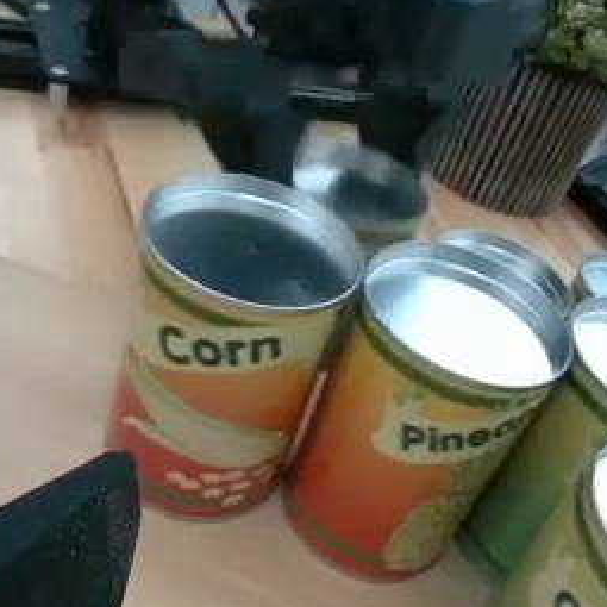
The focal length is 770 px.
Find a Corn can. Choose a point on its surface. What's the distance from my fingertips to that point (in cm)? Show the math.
Where the fingertips would meet: pixel (423, 477), depth ≈ 10.9 cm
Corn can: pixel (234, 355), depth ≈ 21.9 cm
Forward = object depth − fingertip depth = 21.9 − 10.9 = 11.0 cm
Right of the fingertips ≈ -4.3 cm
Down from the fingertips ≈ -1.6 cm
Total distance = √(forward² + right² + down²) = √(11.0² + (-4.3)² + (-1.6)²) = 11.9 cm
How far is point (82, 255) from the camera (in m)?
0.42
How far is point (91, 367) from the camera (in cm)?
30.7
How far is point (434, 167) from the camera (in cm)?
61.5
